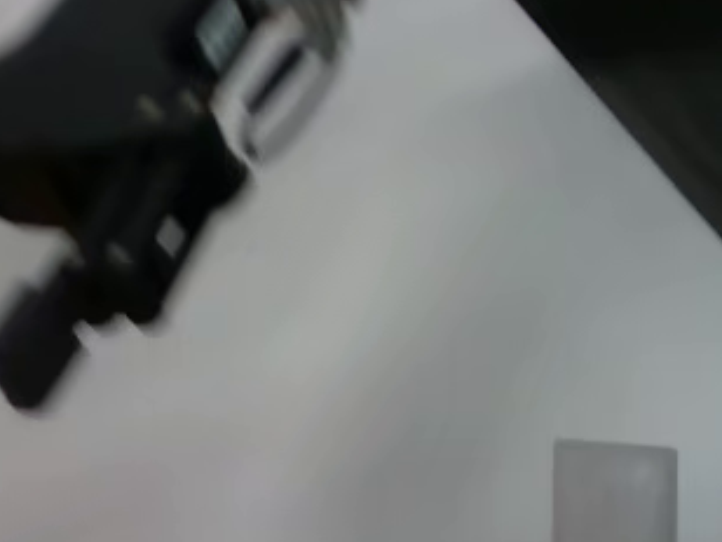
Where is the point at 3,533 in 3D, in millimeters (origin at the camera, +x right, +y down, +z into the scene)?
(-111, 82, 435)

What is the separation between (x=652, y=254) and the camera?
47.6 centimetres

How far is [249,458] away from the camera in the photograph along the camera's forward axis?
0.443 m

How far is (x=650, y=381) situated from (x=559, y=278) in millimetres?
49

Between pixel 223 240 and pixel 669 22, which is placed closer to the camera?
pixel 223 240

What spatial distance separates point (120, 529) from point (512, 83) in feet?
0.728

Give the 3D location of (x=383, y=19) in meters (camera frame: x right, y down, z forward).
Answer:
(0.008, -0.099, 0.567)

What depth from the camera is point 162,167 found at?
269 millimetres

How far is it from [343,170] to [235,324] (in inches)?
3.02

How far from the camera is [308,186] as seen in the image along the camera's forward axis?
20.25 inches

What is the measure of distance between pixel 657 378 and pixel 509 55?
15.5 cm

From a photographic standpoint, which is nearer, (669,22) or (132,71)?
(132,71)

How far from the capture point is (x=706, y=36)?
53.71 inches

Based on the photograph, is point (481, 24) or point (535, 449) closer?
point (535, 449)

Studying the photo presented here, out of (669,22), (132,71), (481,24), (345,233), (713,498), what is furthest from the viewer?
(669,22)

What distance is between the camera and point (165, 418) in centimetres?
45.7

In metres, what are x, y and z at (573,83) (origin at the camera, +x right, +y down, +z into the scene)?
(0.077, -0.068, 0.532)

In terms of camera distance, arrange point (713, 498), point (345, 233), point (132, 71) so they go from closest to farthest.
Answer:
point (132, 71)
point (713, 498)
point (345, 233)

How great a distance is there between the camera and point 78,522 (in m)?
0.435

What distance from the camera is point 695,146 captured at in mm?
1280

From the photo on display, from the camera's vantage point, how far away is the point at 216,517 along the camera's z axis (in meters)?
0.430

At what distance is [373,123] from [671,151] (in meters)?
0.797

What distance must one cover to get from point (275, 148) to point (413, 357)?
0.110 meters
